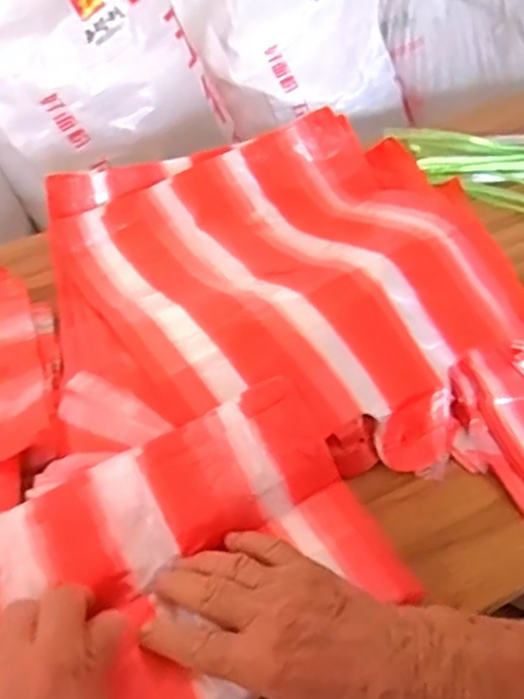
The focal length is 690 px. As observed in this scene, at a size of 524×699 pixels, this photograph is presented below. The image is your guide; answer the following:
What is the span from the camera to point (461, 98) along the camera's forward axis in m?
1.02

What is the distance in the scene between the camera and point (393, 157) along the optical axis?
2.274 ft

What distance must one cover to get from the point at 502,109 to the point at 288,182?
50.8cm

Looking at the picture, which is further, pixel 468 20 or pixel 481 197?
pixel 468 20

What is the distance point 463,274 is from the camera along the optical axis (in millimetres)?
536

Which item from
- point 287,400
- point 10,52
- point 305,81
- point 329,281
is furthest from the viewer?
point 305,81

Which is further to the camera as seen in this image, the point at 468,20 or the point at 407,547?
the point at 468,20

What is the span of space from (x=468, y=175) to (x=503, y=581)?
17.20 inches

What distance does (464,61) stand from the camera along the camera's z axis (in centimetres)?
98.6

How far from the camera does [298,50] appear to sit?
90.8cm

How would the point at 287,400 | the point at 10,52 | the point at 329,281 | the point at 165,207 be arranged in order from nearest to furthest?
1. the point at 287,400
2. the point at 329,281
3. the point at 165,207
4. the point at 10,52

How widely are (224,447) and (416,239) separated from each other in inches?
9.48

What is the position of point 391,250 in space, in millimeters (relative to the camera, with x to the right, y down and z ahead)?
(105, -80, 556)

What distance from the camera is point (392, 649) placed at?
0.34 metres

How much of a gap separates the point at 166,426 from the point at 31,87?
1.547 ft

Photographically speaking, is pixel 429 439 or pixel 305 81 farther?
pixel 305 81

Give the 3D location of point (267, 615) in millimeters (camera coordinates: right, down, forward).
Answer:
(3, 135, 359)

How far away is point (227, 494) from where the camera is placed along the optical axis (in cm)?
42.6

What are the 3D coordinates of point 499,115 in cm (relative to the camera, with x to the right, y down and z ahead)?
(35.1, -34.6, 99.7)

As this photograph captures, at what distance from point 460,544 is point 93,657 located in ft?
0.83

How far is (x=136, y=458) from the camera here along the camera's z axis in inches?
16.89

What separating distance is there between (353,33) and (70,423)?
0.69m

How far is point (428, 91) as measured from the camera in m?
1.03
